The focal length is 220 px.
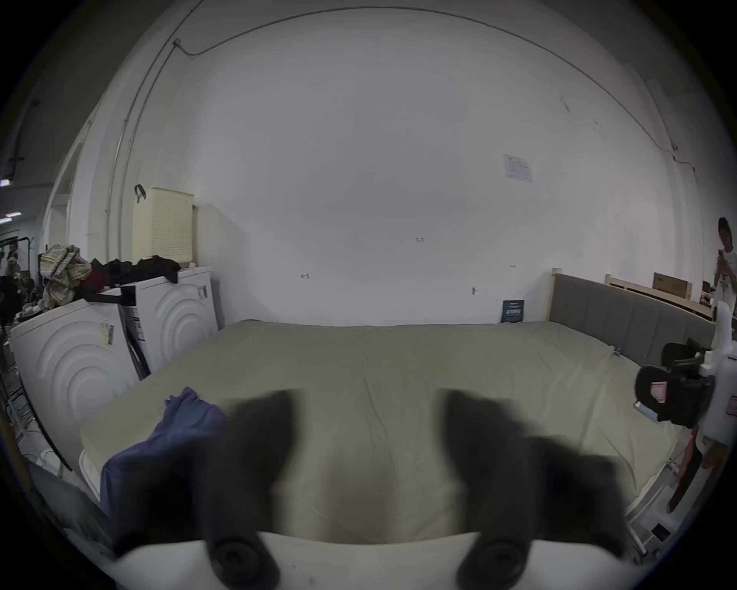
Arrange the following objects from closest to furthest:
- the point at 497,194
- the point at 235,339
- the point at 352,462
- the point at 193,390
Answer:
1. the point at 352,462
2. the point at 193,390
3. the point at 235,339
4. the point at 497,194

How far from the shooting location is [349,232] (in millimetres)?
1149

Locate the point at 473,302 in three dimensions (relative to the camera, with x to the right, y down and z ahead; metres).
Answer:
(0.625, 0.037, 1.206)

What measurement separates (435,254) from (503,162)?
0.768 meters

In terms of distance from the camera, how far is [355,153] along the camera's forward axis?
1051 millimetres

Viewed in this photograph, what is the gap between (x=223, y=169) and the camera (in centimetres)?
107.0

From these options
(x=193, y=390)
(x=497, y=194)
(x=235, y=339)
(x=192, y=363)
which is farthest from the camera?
(x=497, y=194)

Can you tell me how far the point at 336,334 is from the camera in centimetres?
102.5

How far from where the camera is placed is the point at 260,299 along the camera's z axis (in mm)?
1246

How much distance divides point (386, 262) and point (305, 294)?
0.498m

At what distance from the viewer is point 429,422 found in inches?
18.30

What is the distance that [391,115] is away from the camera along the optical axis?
3.236 ft

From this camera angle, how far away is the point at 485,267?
116.1 cm

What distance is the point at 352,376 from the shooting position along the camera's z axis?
676 mm

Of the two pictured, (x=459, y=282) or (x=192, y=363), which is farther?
(x=459, y=282)

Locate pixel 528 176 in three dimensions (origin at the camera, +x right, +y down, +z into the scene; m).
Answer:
(1.029, -0.770, 1.020)

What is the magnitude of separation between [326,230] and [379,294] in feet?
1.512

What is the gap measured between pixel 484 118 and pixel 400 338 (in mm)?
1446

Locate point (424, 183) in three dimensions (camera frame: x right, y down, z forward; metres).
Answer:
(0.307, -0.623, 1.076)

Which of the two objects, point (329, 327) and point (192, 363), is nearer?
point (192, 363)

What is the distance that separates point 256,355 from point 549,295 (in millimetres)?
1695

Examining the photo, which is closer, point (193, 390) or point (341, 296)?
point (193, 390)

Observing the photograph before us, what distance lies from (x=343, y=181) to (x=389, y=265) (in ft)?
1.750
